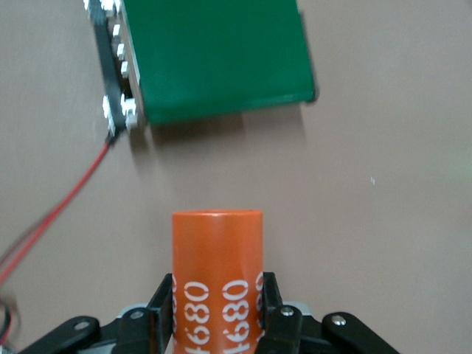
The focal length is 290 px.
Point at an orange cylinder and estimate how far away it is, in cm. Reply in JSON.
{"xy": [217, 243], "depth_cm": 12.0}
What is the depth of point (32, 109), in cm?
25.5
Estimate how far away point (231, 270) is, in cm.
12.0
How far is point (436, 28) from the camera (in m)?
0.402
